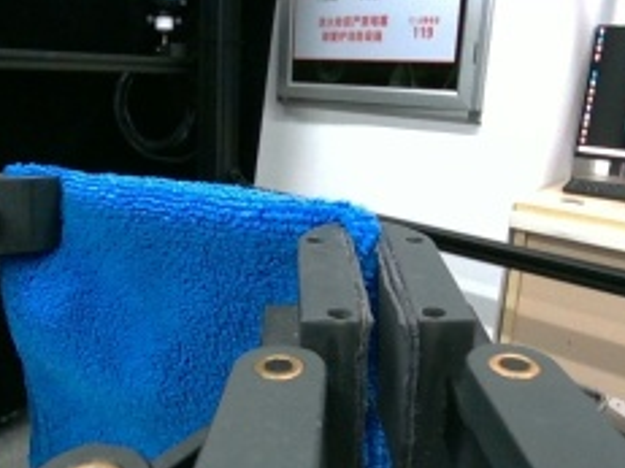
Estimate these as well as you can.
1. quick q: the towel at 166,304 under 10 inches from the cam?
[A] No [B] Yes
B
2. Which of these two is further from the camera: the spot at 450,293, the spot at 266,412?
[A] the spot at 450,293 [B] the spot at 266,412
A
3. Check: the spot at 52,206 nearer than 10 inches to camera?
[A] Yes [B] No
A
